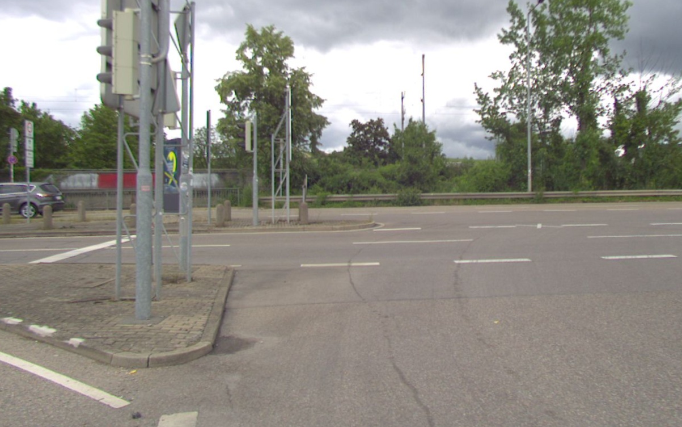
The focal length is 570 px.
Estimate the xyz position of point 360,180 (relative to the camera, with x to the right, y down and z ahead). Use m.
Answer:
(1.19, -1.84, 32.88)

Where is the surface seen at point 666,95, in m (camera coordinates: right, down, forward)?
(21.54, -7.55, 35.72)

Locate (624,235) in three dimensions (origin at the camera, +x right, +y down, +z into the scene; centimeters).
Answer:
(700, 53, 1357)

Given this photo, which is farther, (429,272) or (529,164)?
(529,164)

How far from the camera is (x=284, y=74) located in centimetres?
3269

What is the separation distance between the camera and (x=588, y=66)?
32.8m

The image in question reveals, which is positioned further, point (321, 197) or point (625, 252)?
point (321, 197)

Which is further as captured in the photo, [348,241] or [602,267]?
[348,241]

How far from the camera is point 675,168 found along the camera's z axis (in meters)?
35.0

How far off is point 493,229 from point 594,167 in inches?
891

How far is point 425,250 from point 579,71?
2606 cm

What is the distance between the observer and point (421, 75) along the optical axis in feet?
126

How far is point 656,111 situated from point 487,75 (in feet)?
34.5

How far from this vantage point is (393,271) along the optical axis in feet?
30.4

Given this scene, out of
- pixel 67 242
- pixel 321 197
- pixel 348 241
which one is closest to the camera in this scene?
pixel 348 241

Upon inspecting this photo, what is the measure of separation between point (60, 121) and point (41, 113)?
2225mm

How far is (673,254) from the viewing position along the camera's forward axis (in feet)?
34.6

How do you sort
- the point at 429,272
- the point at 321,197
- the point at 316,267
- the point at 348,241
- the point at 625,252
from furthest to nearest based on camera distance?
the point at 321,197 → the point at 348,241 → the point at 625,252 → the point at 316,267 → the point at 429,272

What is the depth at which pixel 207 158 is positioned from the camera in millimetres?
60770

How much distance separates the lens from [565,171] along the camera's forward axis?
34.0m

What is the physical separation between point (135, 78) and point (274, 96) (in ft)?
91.7

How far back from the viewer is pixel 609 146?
33.9m

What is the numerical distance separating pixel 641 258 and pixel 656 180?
27762 millimetres
